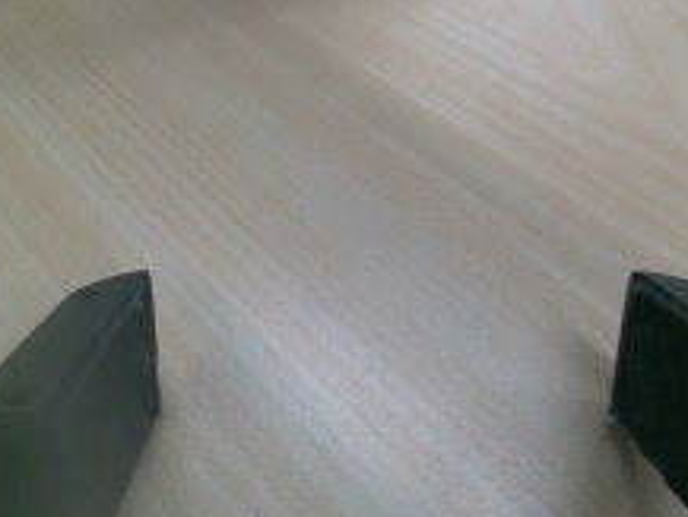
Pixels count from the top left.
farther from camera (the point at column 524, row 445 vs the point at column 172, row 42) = point at column 172, row 42
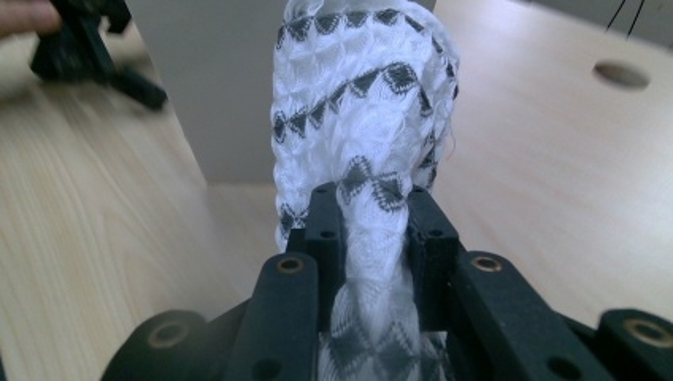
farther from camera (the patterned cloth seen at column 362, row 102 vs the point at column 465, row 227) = point at column 465, row 227
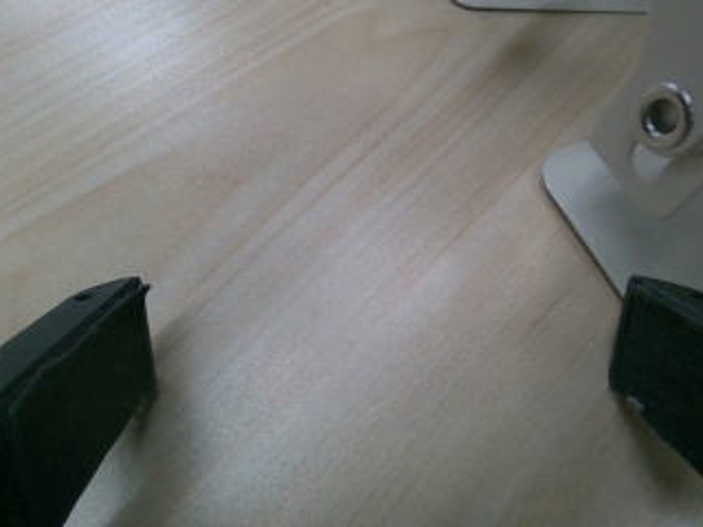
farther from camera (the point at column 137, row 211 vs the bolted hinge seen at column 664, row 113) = point at column 137, row 211
